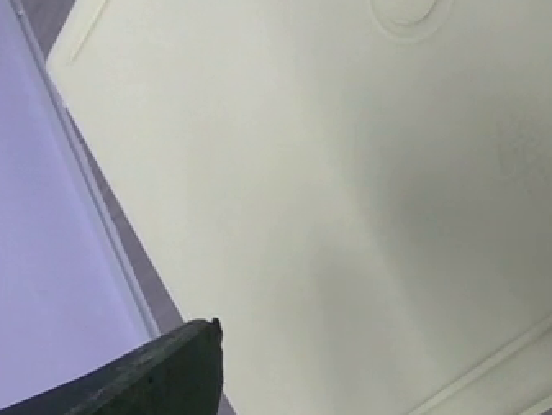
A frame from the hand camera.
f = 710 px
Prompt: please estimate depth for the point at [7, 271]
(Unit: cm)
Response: 46.5 centimetres

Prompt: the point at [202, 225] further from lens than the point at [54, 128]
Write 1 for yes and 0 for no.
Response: 0

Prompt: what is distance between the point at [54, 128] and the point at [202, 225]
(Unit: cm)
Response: 32.7 centimetres

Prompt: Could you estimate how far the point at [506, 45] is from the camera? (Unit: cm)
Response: 15.0 centimetres

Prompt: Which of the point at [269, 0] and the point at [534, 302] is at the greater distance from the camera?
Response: the point at [269, 0]

